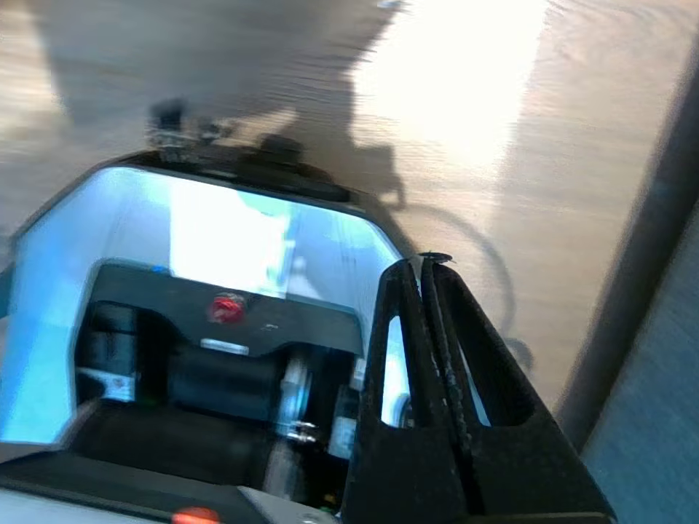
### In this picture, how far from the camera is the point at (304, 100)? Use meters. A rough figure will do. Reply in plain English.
Close to 0.65 meters.

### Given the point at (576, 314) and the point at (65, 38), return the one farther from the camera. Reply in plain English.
Farther: the point at (576, 314)

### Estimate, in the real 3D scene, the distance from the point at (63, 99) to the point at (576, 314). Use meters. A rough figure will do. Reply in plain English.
I get 0.83 meters.

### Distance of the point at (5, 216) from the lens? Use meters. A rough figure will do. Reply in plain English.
That's 0.69 meters.

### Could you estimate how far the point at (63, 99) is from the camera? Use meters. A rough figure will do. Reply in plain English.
About 0.63 meters from the camera.

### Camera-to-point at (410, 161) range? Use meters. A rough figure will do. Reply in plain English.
Roughly 0.69 meters.

